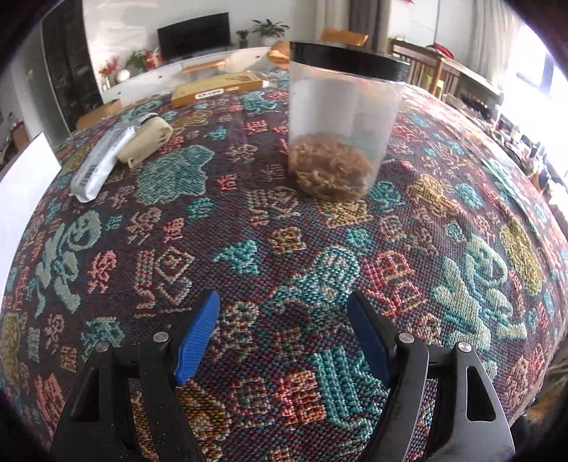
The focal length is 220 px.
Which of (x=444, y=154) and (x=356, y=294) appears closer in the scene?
(x=356, y=294)

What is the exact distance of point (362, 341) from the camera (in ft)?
0.284

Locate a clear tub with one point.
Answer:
[343,107]

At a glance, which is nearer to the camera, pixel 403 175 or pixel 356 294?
pixel 356 294

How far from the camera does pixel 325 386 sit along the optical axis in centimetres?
9.7

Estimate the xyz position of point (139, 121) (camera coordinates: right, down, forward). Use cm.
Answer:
(-19.5, -15.7, 22.6)

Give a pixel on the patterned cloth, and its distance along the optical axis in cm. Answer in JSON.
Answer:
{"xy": [270, 227], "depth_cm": 16.0}

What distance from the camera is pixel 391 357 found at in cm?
6.3

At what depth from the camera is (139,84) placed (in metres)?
1.765

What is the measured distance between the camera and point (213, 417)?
0.084 metres

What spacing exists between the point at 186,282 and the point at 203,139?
18.4 centimetres

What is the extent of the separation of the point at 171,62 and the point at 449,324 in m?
3.040

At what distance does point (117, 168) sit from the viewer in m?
0.222

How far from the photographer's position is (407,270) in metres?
0.135

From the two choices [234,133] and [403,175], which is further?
[234,133]

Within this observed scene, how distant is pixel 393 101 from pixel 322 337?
152 mm

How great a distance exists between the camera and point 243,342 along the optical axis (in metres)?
0.112

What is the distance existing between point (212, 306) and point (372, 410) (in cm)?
10.5

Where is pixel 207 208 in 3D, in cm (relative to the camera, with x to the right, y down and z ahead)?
(-6.0, -2.2, 17.2)
